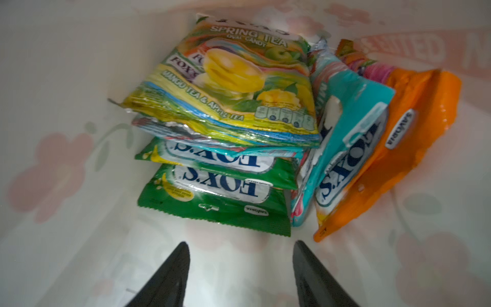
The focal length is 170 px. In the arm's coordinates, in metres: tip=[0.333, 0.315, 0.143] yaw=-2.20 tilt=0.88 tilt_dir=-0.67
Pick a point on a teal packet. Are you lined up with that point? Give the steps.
Teal packet: at (345, 148)
Going straight down, the gripper lands at: (236, 243)
Error right in the picture ≈ 0.068 m
Error up in the picture ≈ 0.054 m
Picture right, in the arm's axes = (cos(yaw), sin(yaw)) = (cos(-2.20), sin(-2.20)) = (-0.589, -0.808)
Picture up, in the arm's axes = (-sin(yaw), cos(yaw)) = (0.808, -0.589)
Move = error right * picture right + error up * picture up = 0.068 * (-0.589, -0.808) + 0.054 * (0.808, -0.589) = (0.004, -0.087) m
Target = tip + move = (0.333, 0.315) + (0.004, -0.087) = (0.337, 0.228) m
Distance to move = sqrt(0.004^2 + (-0.087)^2) = 0.087 m
Lined up (within 0.02 m)? 0.087 >= 0.02, so no
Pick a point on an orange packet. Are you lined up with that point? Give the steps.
Orange packet: at (403, 143)
Going straight down, the gripper lands at: (236, 243)
Error right in the picture ≈ 0.092 m
Error up in the picture ≈ 0.051 m
Picture right, in the arm's axes = (cos(yaw), sin(yaw)) = (cos(-2.20), sin(-2.20)) = (-0.589, -0.808)
Picture up, in the arm's axes = (-sin(yaw), cos(yaw)) = (0.808, -0.589)
Move = error right * picture right + error up * picture up = 0.092 * (-0.589, -0.808) + 0.051 * (0.808, -0.589) = (-0.013, -0.104) m
Target = tip + move = (0.333, 0.315) + (-0.013, -0.104) = (0.320, 0.211) m
Distance to move = sqrt((-0.013)^2 + (-0.104)^2) = 0.105 m
Lined up (within 0.02 m)? 0.105 >= 0.02, so no
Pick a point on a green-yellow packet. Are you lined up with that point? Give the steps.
Green-yellow packet: at (225, 87)
Going straight down, the gripper lands at: (236, 243)
Error right in the picture ≈ -0.010 m
Error up in the picture ≈ 0.106 m
Picture right, in the arm's axes = (cos(yaw), sin(yaw)) = (cos(-2.20), sin(-2.20)) = (-0.589, -0.808)
Picture up, in the arm's axes = (-sin(yaw), cos(yaw)) = (0.808, -0.589)
Move = error right * picture right + error up * picture up = -0.010 * (-0.589, -0.808) + 0.106 * (0.808, -0.589) = (0.092, -0.054) m
Target = tip + move = (0.333, 0.315) + (0.092, -0.054) = (0.425, 0.261) m
Distance to move = sqrt(0.092^2 + (-0.054)^2) = 0.107 m
Lined up (within 0.02 m)? 0.107 >= 0.02, so no
